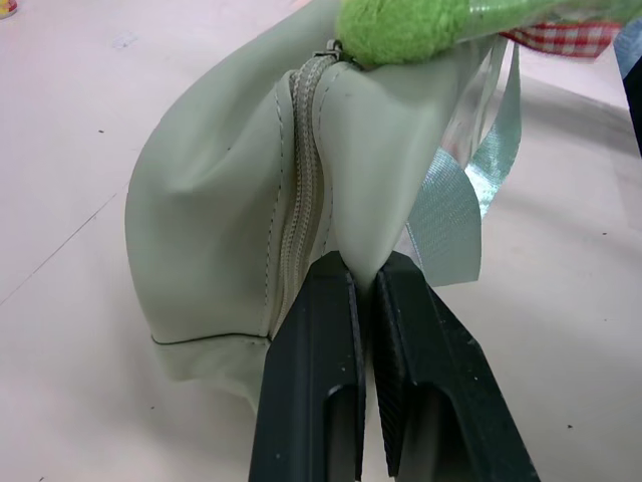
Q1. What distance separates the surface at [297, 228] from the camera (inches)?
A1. 4.1 inches.

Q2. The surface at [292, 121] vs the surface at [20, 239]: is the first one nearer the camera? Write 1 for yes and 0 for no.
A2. 1

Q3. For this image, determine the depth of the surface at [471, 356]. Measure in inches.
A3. 2.5 inches.

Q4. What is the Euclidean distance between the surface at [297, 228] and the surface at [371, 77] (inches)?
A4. 1.6 inches.

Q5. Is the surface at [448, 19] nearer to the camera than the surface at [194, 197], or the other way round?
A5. The surface at [448, 19].

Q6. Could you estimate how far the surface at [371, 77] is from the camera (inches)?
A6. 3.4 inches.

